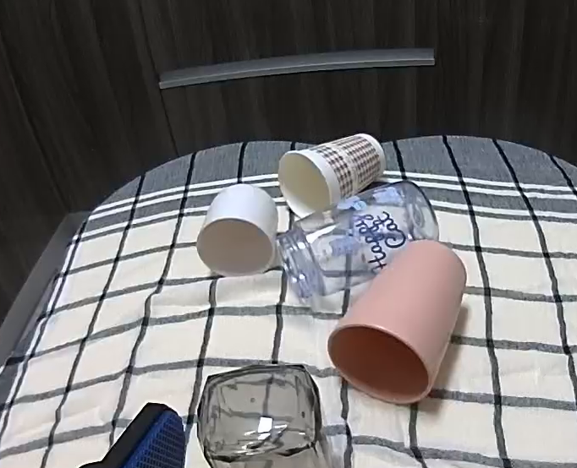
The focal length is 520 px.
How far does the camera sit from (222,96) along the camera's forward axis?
1098mm

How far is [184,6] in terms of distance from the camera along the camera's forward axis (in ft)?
3.212

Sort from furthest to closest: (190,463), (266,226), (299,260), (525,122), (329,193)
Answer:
(525,122), (329,193), (266,226), (299,260), (190,463)

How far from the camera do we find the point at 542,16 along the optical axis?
877mm

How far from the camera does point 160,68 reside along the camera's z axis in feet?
3.516

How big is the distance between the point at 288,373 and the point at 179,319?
196 millimetres

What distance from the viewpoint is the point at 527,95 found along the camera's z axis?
3.239 feet

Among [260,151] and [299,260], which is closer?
[299,260]

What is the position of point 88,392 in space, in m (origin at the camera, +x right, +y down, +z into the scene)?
(-0.167, 0.124, 0.387)

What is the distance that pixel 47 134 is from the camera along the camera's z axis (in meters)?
1.210

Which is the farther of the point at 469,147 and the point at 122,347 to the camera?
the point at 469,147

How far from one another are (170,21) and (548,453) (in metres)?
1.017

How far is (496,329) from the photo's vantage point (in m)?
0.369

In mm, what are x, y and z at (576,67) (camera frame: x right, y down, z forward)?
(584, -362, 923)

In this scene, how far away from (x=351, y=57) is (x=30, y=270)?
0.910 m

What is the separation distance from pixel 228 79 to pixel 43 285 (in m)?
0.703

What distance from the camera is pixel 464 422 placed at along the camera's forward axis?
314 mm

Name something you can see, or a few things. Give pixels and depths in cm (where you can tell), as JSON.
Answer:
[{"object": "white cup", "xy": [239, 229], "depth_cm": 43.2}, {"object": "clear printed cup", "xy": [359, 242]}, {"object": "smoky square glass", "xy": [268, 447]}, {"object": "pink cup", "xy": [402, 322], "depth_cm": 30.7}, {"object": "patterned paper cup", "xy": [334, 170], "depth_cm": 47.4}]
